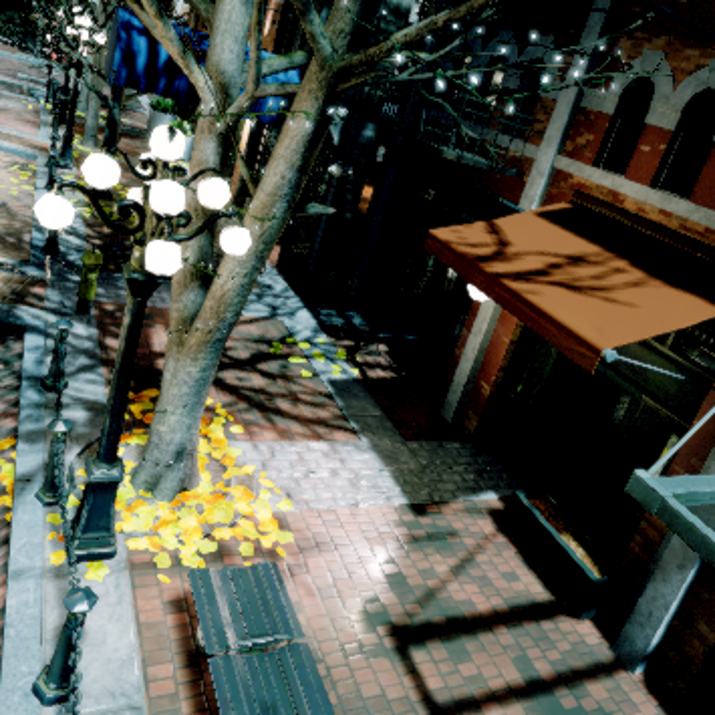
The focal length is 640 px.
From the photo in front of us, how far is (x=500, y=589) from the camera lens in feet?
22.7

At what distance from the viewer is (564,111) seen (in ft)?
26.4

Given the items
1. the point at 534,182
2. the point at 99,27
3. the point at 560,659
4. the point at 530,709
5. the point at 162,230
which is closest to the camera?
the point at 162,230

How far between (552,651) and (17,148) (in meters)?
17.2

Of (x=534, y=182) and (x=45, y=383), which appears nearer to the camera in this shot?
(x=45, y=383)

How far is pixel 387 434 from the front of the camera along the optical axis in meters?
9.10

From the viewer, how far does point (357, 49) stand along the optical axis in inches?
179

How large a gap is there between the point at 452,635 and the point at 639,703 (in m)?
1.81

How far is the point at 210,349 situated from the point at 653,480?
399 centimetres

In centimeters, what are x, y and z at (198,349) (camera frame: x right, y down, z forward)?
(-145, -10, 605)

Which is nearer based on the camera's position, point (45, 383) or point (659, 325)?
point (659, 325)

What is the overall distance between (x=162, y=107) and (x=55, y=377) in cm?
1888

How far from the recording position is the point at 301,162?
503cm

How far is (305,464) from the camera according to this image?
26.0 ft

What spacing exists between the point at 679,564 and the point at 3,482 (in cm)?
642

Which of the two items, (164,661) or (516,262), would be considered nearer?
(164,661)

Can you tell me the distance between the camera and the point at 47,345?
8.71m

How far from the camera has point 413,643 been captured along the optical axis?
5.98 metres

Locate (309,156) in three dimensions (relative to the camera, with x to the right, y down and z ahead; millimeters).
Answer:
(-373, -1616, 5030)

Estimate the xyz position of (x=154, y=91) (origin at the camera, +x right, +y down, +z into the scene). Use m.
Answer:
(-3.63, -4.83, 11.48)

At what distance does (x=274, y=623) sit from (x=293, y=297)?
27.9 ft

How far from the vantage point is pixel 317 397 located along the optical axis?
952cm

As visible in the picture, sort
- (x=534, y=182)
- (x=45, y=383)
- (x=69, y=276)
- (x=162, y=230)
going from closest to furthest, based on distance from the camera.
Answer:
1. (x=162, y=230)
2. (x=45, y=383)
3. (x=534, y=182)
4. (x=69, y=276)
